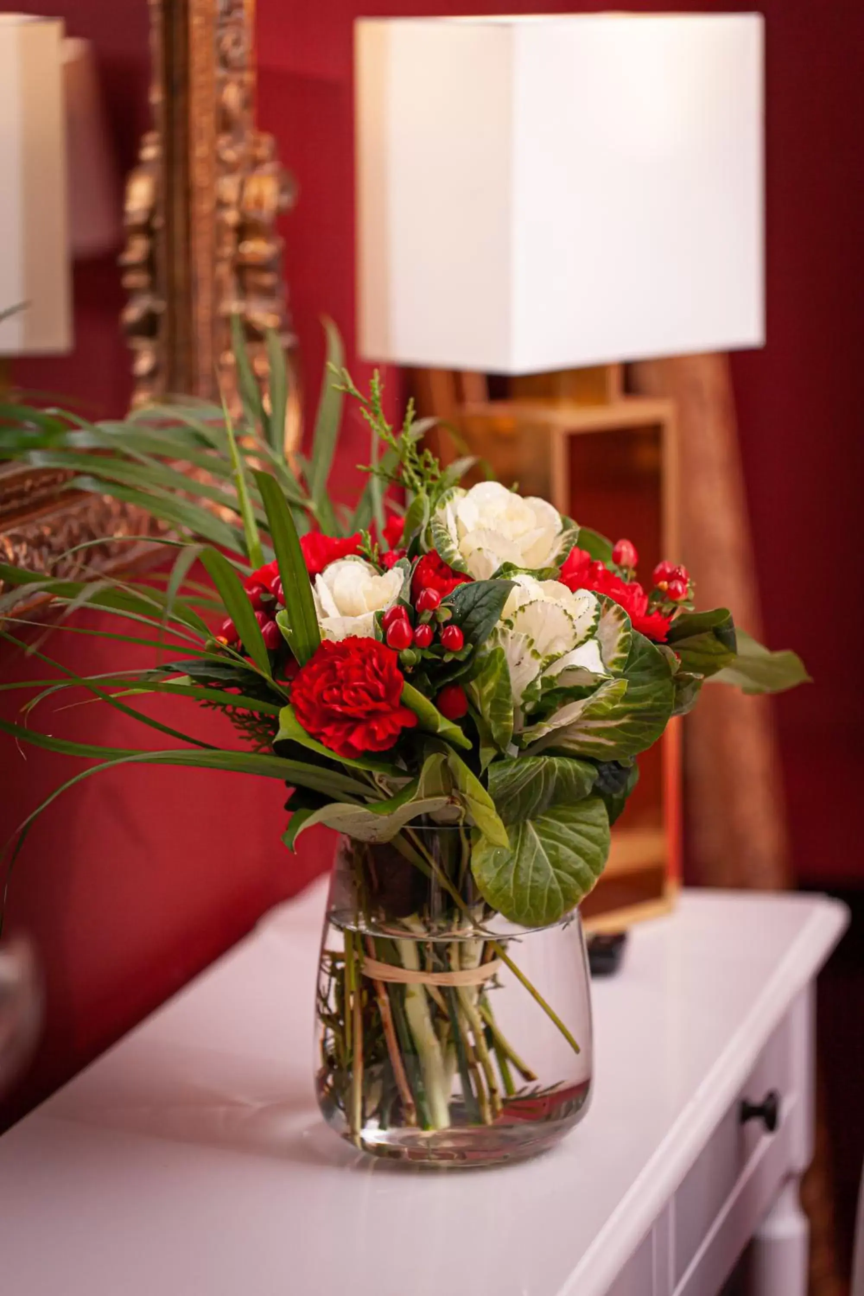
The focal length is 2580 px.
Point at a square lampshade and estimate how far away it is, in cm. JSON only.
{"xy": [557, 189], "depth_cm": 183.6}
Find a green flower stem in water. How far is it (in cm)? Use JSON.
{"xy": [493, 944], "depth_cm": 145.1}
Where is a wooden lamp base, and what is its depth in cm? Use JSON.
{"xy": [615, 500], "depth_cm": 200.6}
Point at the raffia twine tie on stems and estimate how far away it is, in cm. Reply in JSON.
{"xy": [429, 976], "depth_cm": 144.2}
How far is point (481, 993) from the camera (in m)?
1.458
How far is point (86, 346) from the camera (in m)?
1.687
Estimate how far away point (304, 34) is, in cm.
207.8
